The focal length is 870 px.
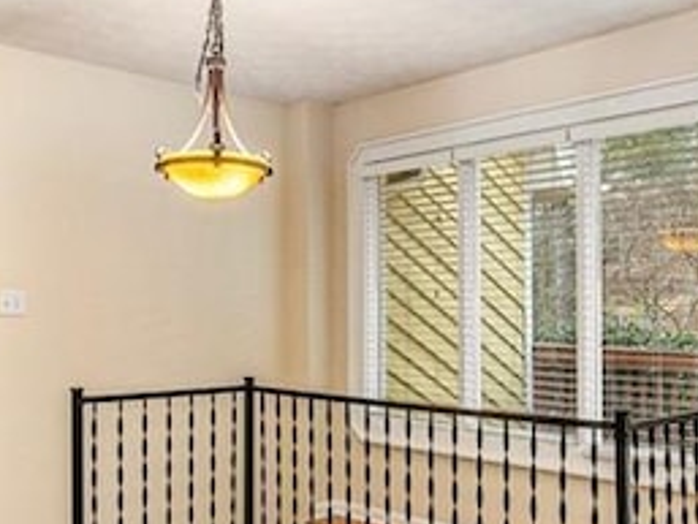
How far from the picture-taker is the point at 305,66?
4.50 m

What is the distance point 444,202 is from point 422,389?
3.37ft

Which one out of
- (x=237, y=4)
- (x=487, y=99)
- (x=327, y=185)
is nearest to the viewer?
(x=237, y=4)

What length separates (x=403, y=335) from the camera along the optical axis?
4.88 metres

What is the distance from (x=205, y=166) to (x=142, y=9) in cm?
111

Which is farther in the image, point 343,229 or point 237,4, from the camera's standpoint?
point 343,229

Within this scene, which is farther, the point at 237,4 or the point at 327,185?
the point at 327,185

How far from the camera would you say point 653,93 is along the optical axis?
3.78 meters

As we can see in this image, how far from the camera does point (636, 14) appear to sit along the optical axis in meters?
3.73

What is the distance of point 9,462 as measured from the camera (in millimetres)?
3980

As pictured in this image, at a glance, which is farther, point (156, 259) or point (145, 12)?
point (156, 259)

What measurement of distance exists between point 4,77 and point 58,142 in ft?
1.25

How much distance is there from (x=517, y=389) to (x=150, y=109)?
7.91ft

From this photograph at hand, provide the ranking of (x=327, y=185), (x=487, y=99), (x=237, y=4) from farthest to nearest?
(x=327, y=185)
(x=487, y=99)
(x=237, y=4)

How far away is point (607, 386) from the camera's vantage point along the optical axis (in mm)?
3928

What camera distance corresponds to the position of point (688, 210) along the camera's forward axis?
368 centimetres

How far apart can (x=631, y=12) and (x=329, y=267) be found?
7.47ft

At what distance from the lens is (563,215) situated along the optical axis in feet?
13.6

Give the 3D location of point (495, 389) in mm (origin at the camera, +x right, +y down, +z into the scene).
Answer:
(746, 657, 4381)

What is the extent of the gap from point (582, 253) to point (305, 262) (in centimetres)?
176

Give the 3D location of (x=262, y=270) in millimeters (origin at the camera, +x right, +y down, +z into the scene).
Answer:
(-518, 59, 5176)

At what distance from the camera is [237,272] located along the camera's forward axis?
16.5 feet

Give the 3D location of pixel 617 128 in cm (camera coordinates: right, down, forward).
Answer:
(119, -58, 390)
